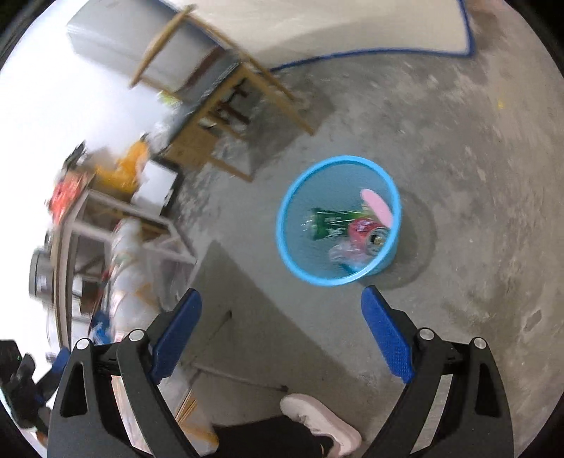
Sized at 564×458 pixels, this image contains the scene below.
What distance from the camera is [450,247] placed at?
38.5 centimetres

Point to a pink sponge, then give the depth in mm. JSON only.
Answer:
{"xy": [377, 208], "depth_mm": 381}

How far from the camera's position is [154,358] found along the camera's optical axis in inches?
2.47

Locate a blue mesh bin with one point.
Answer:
(293, 243)

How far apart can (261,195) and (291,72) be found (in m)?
0.825

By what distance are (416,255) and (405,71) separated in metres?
0.694

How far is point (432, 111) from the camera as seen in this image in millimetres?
466

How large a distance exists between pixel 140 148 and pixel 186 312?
1.927m

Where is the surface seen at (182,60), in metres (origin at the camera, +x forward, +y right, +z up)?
(1.036, -0.678, 1.206)

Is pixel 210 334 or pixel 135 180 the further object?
pixel 135 180

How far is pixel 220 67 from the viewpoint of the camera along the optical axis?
551mm

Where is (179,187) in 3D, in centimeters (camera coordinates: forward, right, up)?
(155.4, -78.9, 36.3)

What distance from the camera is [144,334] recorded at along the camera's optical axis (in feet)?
0.225

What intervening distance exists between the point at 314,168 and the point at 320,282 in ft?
0.755

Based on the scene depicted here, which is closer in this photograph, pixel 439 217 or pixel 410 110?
pixel 439 217

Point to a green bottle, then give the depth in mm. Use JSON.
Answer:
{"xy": [330, 222], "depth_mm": 466}

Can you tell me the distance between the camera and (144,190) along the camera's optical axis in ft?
4.629

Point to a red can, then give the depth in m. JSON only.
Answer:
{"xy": [367, 231], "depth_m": 0.384}

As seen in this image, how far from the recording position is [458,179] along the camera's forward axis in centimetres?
39.7

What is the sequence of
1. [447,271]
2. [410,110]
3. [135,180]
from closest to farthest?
[447,271]
[410,110]
[135,180]

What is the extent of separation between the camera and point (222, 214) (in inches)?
39.64
